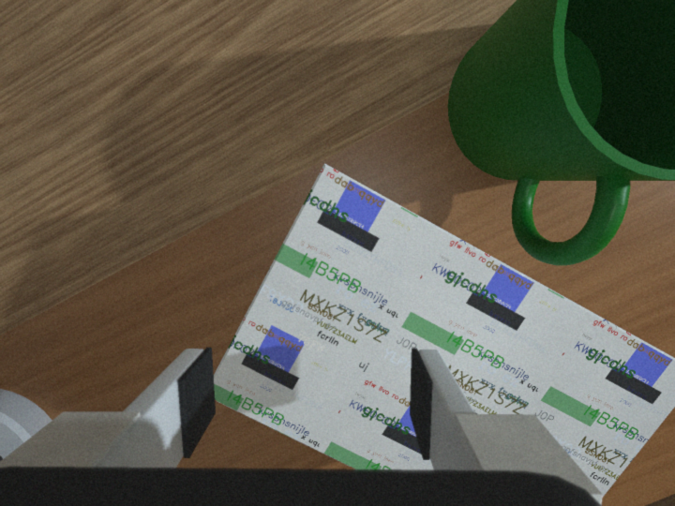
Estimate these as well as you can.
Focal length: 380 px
Question: how much behind the box at column 448, row 299 is point column 84, row 230
Answer in centimetres. A rough figure will do. Tell me briefly.
Answer: Looks like 9 cm.

Question: If I drew a straight line from the mug at column 544, row 121 to the box at column 448, row 299, how long would it be, in centimetres? A rough figure will do. Answer in a sentence.
Answer: They're about 7 cm apart.

Question: What's farther from the viewpoint: point column 160, row 171 or the mug at column 544, row 121? Tell me briefly.
Answer: Probably point column 160, row 171.

Question: Relative to the camera, is point column 398, row 379 nearer than point column 274, row 215?
Answer: Yep.

Question: What's the depth to point column 387, row 427, in centimetres? A rough figure will do. Answer in a sentence.
Answer: It's about 15 cm away.

Question: How far away does point column 611, row 319 sit from the point where this was shot, in centimetres? A rough figure will do. Tell me briefly.
Answer: 24 cm from the camera.

Question: At what distance from the camera does point column 97, row 245 appear, in centimetres? A rough figure will do. Tell me briefly.
Answer: Maybe 23 cm.

